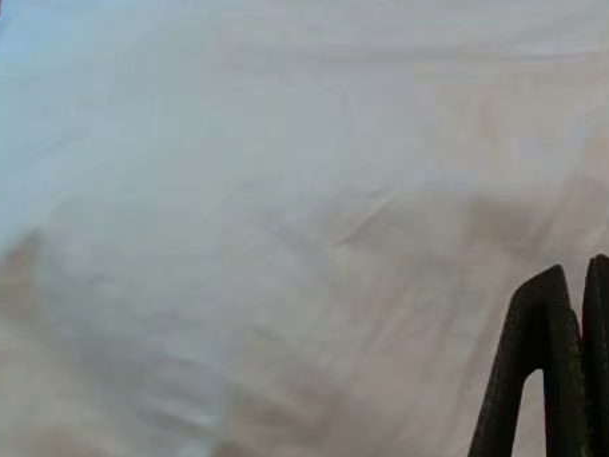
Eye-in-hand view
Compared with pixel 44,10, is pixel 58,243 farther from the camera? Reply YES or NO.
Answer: NO
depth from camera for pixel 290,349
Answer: About 37.6 centimetres
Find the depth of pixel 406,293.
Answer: About 36.8 centimetres
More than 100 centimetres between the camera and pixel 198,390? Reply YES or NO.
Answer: NO
